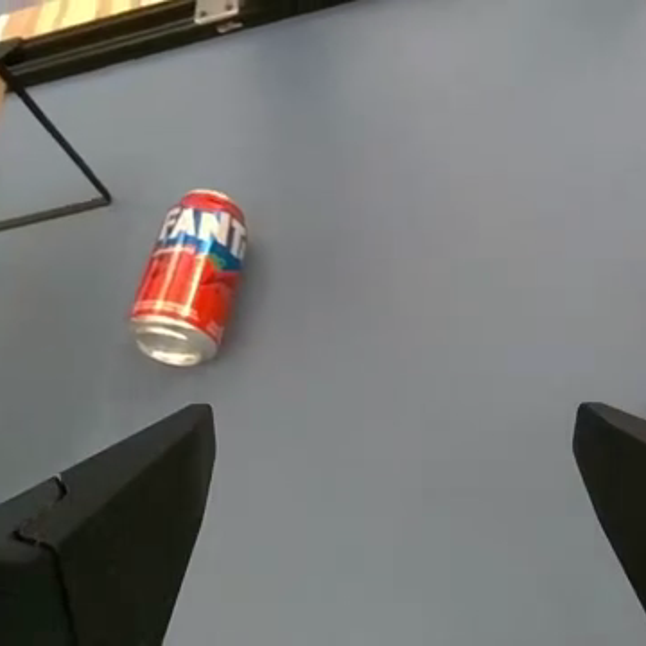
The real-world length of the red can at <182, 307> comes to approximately 13 centimetres.
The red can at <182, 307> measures 6 centimetres across.
